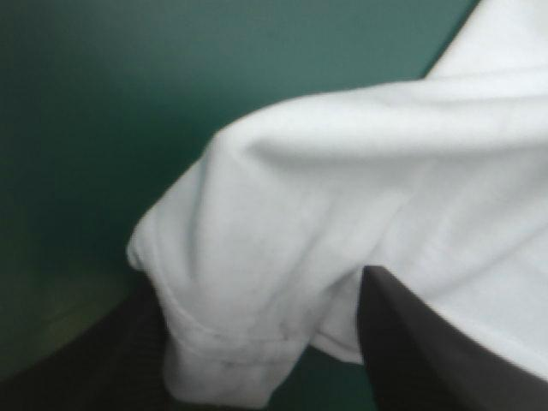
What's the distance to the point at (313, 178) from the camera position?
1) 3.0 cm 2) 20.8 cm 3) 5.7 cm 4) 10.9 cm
4) 10.9 cm

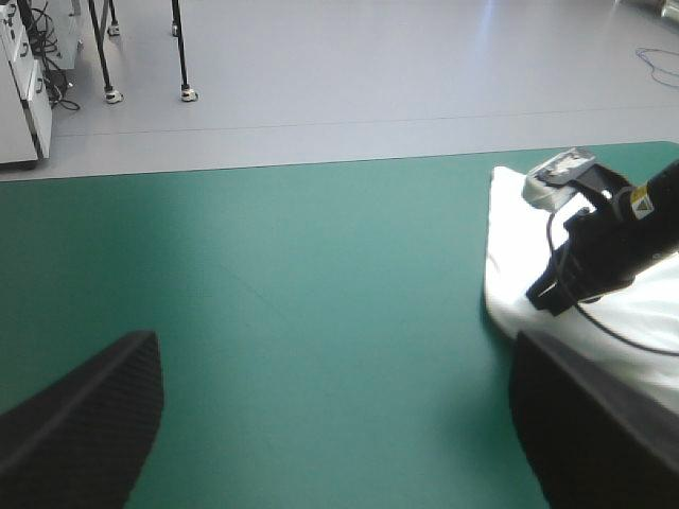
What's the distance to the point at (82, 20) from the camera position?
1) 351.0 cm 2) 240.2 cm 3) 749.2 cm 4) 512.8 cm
1) 351.0 cm

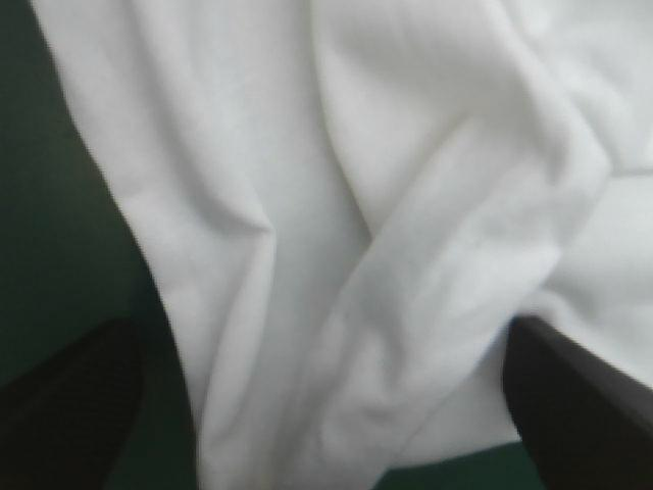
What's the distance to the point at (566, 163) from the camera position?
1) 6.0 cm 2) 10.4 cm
2) 10.4 cm

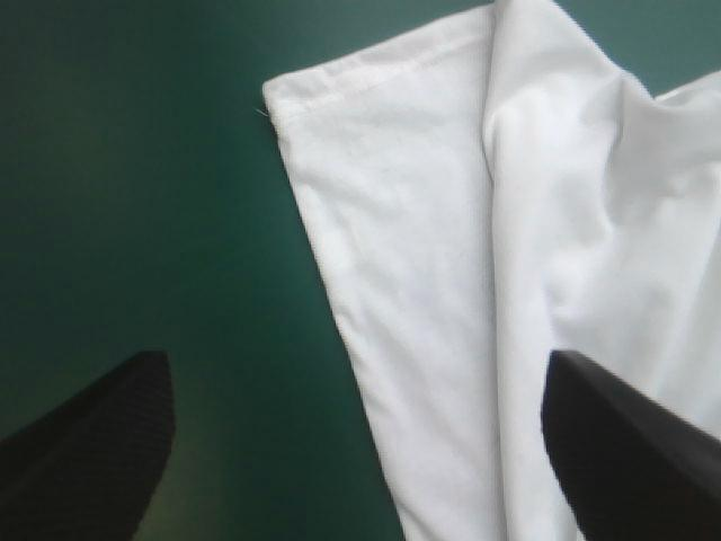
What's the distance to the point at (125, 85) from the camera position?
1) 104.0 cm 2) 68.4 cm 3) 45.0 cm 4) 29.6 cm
4) 29.6 cm

